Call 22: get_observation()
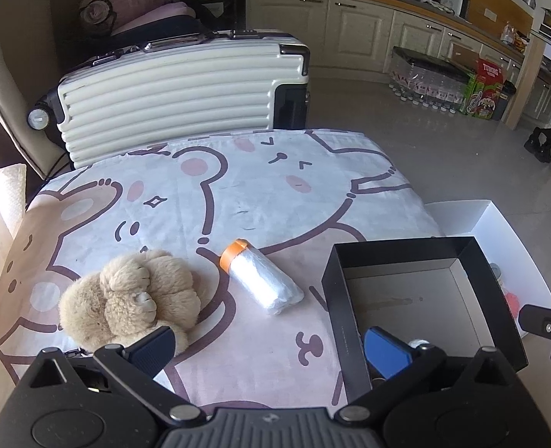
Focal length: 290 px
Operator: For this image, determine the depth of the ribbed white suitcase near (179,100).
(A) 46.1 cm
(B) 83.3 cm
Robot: A
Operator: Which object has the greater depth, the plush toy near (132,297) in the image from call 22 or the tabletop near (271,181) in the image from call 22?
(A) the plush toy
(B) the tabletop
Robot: B
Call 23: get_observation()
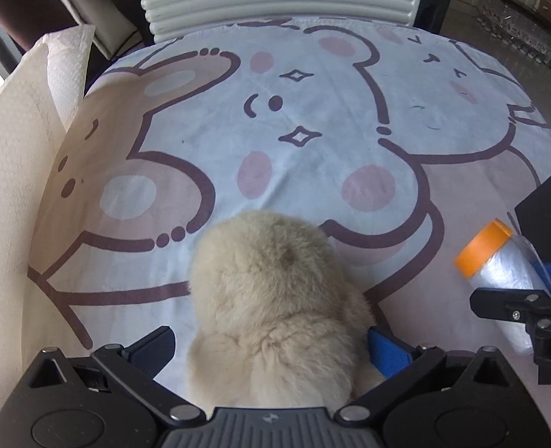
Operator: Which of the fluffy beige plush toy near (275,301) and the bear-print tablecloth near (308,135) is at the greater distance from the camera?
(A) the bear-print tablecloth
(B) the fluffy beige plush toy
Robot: A
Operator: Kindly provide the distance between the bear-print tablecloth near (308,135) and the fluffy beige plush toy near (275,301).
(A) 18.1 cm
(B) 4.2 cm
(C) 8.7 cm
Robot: A
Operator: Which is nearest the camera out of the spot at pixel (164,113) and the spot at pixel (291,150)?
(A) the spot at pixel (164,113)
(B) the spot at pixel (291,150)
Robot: B
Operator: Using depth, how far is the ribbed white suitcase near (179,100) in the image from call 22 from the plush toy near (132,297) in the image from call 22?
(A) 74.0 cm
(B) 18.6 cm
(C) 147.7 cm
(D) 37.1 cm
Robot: D
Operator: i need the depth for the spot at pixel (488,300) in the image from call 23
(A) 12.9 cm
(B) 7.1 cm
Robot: A
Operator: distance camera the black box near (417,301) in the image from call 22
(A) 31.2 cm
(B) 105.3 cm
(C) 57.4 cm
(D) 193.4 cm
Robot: A
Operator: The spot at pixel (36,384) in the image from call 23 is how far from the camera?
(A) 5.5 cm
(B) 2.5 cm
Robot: A
